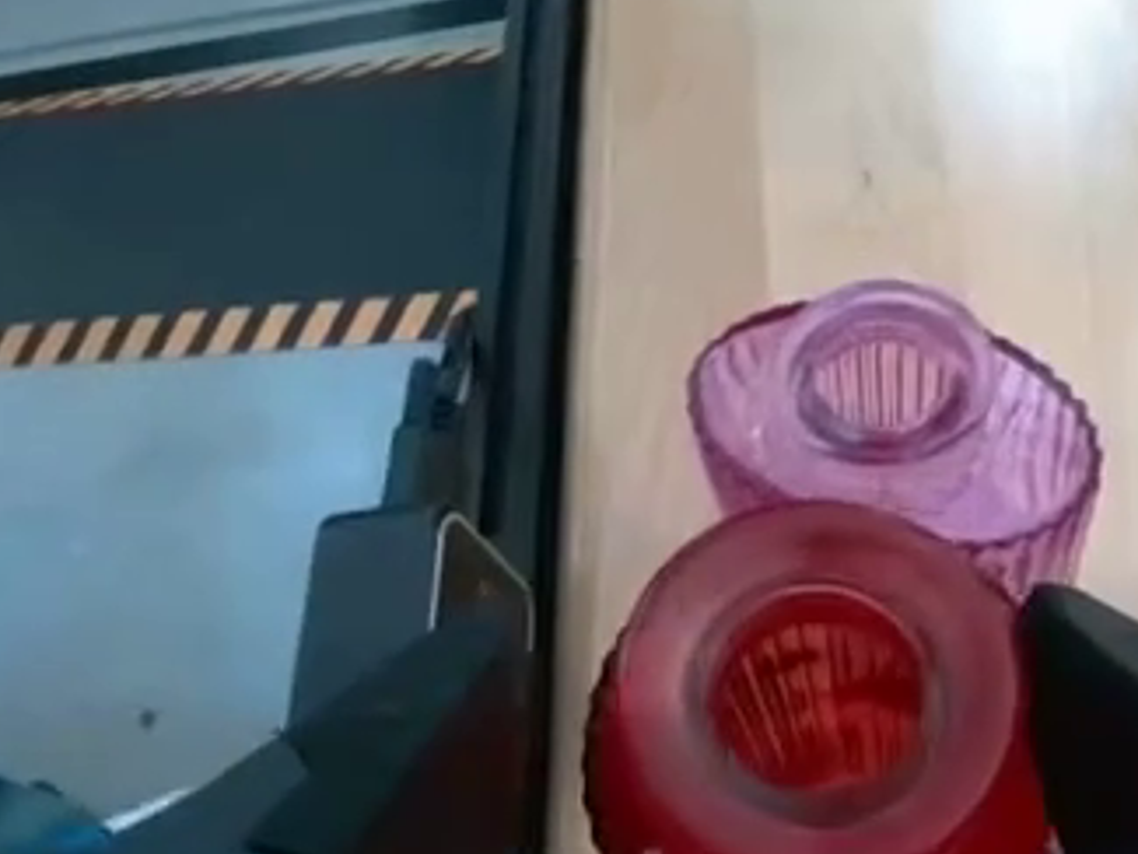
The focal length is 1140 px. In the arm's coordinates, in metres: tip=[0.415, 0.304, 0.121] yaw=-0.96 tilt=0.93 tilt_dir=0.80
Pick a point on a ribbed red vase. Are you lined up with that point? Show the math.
Ribbed red vase: pixel (821, 757)
Where the gripper would land if lowered straight down: (776, 659)
Error right in the picture ≈ 0.005 m
Error up in the picture ≈ -0.012 m
Picture right, in the arm's axes = (cos(yaw), sin(yaw)) = (cos(-0.96), sin(-0.96)) = (0.574, -0.819)
Picture up, in the arm's axes = (-sin(yaw), cos(yaw)) = (0.819, 0.574)
Move = error right × picture right + error up × picture up = 0.005 × (0.574, -0.819) + (-0.012) × (0.819, 0.574) = (-0.007, -0.011) m
New position = tip + move = (0.415, 0.304) + (-0.007, -0.011) = (0.408, 0.293) m
Length of the move = √((-0.007)² + (-0.011)²) = 0.013 m
Lined up (within 0.02 m)? 0.013 < 0.02, so yes
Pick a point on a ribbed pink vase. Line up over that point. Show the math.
Ribbed pink vase: pixel (891, 407)
Where the gripper would land if lowered straight down: (776, 659)
Error right in the picture ≈ 0.013 m
Error up in the picture ≈ 0.055 m
Picture right, in the arm's axes = (cos(yaw), sin(yaw)) = (cos(-0.96), sin(-0.96)) = (0.574, -0.819)
Picture up, in the arm's axes = (-sin(yaw), cos(yaw)) = (0.819, 0.574)
Move = error right × picture right + error up × picture up = 0.013 × (0.574, -0.819) + 0.055 × (0.819, 0.574) = (0.053, 0.021) m
New position = tip + move = (0.415, 0.304) + (0.053, 0.021) = (0.468, 0.325) m
Length of the move = √(0.053² + 0.021²) = 0.057 m
Lined up already (within 0.02 m)? 0.057 ≥ 0.02, so no
